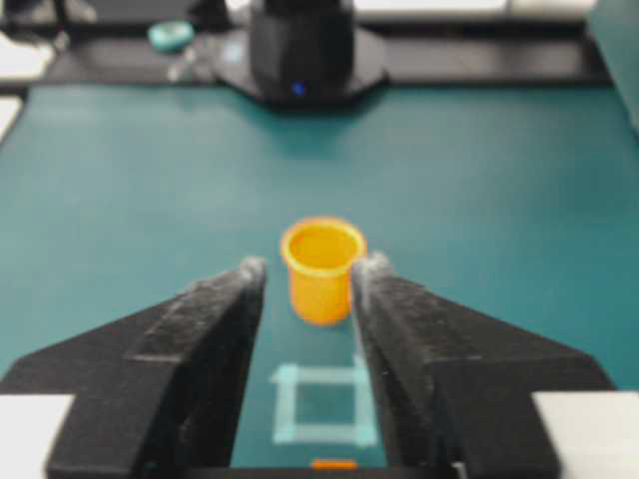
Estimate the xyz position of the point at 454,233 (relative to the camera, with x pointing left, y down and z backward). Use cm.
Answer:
(-12.4, -1.4, -57.7)

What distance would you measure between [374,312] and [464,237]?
450mm

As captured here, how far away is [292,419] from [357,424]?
4.4 centimetres

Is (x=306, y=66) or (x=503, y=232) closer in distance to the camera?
(x=503, y=232)

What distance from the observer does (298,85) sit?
0.725 metres

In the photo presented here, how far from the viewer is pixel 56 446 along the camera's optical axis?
78mm

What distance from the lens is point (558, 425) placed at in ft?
0.253

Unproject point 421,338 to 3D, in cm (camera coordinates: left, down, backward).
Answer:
(-1.6, 1.4, -10.0)

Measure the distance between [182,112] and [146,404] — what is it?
0.685 m

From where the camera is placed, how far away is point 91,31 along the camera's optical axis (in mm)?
863

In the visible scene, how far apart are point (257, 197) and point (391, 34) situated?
37.3 centimetres

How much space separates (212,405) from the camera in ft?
0.403

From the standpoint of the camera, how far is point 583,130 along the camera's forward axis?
70.8 cm

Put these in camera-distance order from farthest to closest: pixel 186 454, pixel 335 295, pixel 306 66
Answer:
pixel 306 66 > pixel 335 295 > pixel 186 454

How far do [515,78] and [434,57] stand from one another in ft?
0.339

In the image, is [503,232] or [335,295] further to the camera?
[503,232]

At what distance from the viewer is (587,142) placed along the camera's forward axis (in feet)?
2.263

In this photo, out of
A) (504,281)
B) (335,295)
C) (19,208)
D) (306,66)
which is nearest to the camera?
(335,295)

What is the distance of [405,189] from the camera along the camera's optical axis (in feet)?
2.049

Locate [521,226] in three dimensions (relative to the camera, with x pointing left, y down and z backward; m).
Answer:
(-0.186, -0.020, -0.585)

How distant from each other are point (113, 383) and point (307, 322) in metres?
0.416

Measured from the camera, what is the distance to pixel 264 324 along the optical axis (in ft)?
1.615

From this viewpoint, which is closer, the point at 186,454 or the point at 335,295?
the point at 186,454
